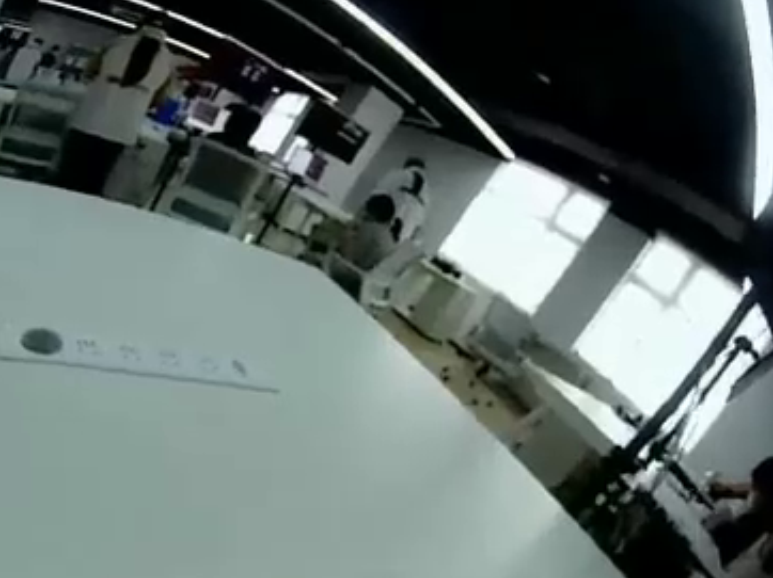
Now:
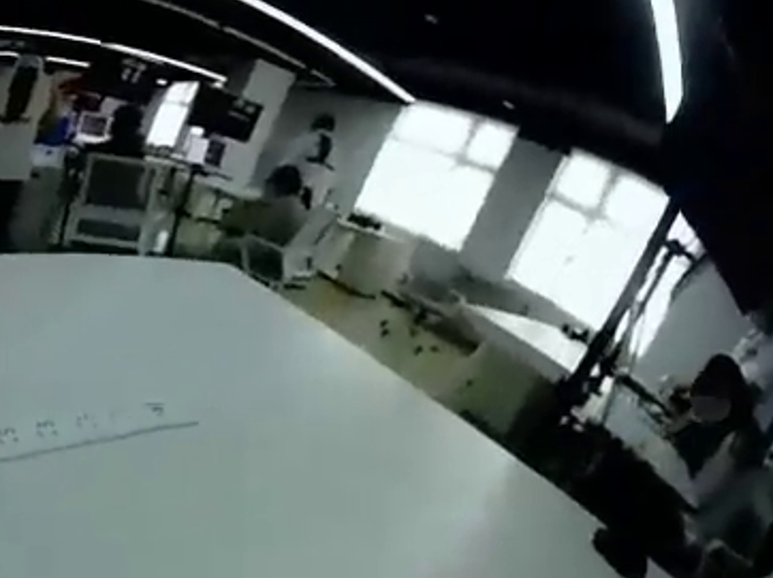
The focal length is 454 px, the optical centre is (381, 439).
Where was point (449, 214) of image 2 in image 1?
[528, 276]
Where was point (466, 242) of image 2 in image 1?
[540, 307]
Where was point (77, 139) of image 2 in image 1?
[187, 122]
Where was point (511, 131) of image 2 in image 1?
[602, 205]
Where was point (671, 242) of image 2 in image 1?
[739, 338]
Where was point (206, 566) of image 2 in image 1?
[260, 521]
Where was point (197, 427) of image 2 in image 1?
[273, 398]
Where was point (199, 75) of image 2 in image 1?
[311, 90]
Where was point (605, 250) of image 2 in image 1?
[672, 339]
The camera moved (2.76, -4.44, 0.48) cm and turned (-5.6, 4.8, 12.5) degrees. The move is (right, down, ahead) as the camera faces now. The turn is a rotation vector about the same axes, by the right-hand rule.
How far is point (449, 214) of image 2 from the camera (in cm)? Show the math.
In image 1: (528, 276)
Lens distortion: too large to triangulate
Depth ~ 473.2 cm
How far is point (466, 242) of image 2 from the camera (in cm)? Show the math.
In image 1: (540, 307)
Lens distortion: too large to triangulate
Depth ~ 471.7 cm
